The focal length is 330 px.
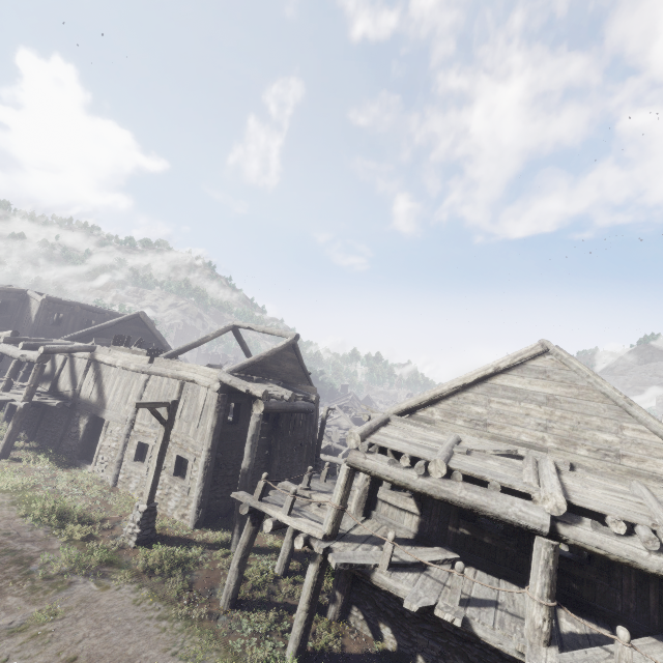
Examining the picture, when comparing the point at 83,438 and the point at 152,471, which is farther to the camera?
the point at 83,438

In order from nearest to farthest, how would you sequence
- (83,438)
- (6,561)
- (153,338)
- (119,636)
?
(119,636), (6,561), (83,438), (153,338)

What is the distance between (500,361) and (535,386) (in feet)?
3.62

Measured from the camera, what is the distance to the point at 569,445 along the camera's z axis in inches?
341

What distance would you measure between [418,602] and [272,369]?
12310 mm

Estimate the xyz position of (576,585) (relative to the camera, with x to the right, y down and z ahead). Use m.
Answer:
(5.75, 5.97, 7.78)

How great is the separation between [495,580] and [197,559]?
894cm

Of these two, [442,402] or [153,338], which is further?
[153,338]

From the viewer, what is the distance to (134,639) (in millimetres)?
7484

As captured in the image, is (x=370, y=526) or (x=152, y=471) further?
(x=152, y=471)

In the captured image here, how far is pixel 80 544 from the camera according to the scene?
10.3 meters

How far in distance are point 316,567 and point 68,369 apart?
59.3ft

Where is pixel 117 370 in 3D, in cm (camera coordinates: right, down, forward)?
(-1098, 199, 1702)

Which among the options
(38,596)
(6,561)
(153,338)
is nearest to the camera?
(38,596)

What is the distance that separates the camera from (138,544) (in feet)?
35.9

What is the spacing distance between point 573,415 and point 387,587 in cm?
635

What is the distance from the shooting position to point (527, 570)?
812 centimetres

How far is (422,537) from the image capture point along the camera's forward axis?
9312 millimetres

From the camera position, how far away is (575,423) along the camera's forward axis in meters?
8.70

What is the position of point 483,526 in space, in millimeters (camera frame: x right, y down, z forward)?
(4013, 5164, 8766)

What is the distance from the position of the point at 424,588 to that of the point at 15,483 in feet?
51.5

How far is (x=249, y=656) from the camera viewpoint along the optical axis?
7.73m

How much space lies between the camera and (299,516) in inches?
360
